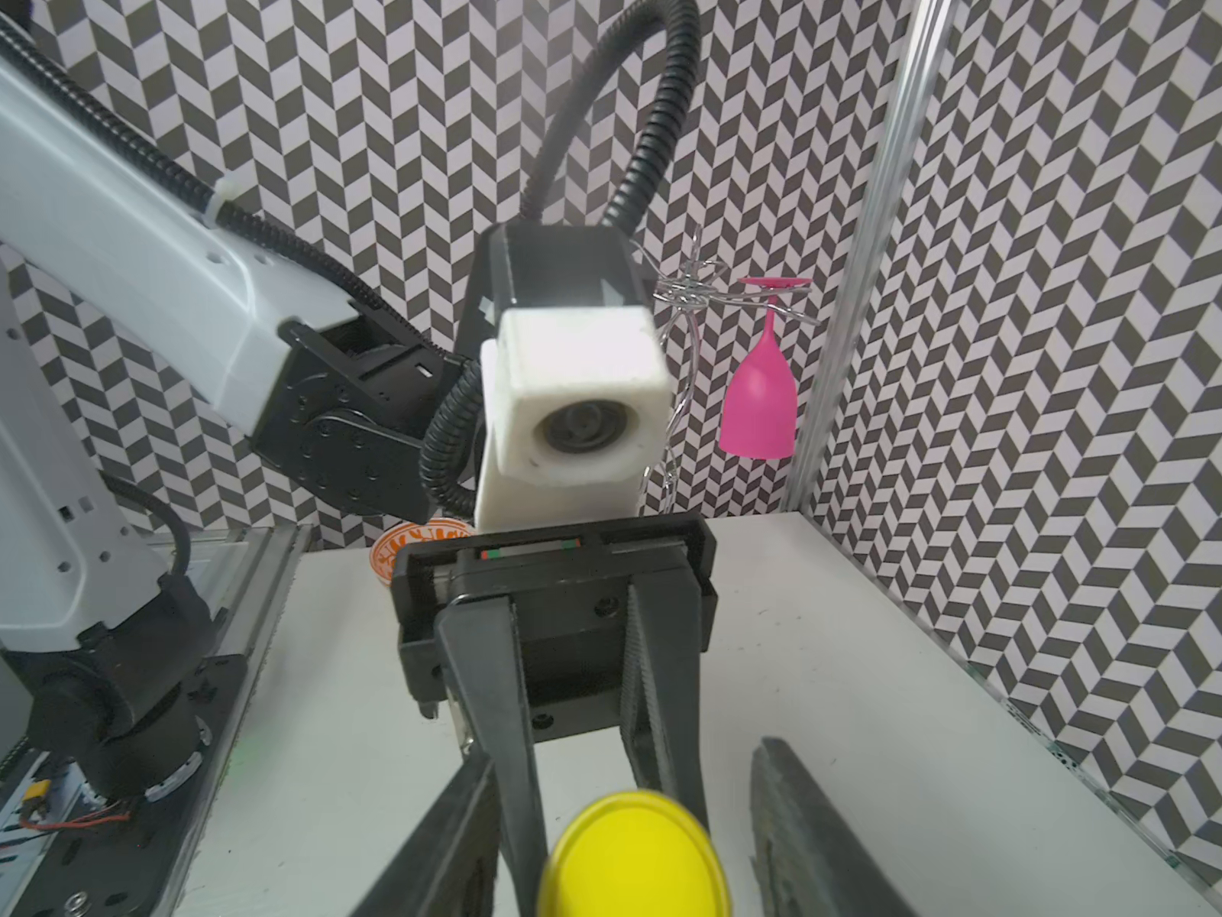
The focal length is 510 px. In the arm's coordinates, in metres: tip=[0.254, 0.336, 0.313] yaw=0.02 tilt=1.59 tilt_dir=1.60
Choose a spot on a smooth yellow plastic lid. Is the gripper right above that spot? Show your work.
Smooth yellow plastic lid: at (635, 864)
Where the gripper would land: (612, 797)
Offset right in the image ≈ 0.004 m
Offset up in the image ≈ -0.010 m
Image right, in the arm's axes = (cos(yaw), sin(yaw)) = (cos(0.02), sin(0.02)) = (1.000, 0.020)
Image up, in the arm's axes = (-sin(yaw), cos(yaw)) = (-0.020, 1.000)
Move = offset right · image right + offset up · image up = 0.004 · (1.000, 0.020) + (-0.010) · (-0.020, 1.000) = (0.004, -0.010) m
Target = tip + move = (0.254, 0.336) + (0.004, -0.010) = (0.258, 0.326) m
Length of the move = √(0.004² + (-0.010)²) = 0.011 m
Lined up (within 0.02 m)? 0.011 < 0.02, so yes
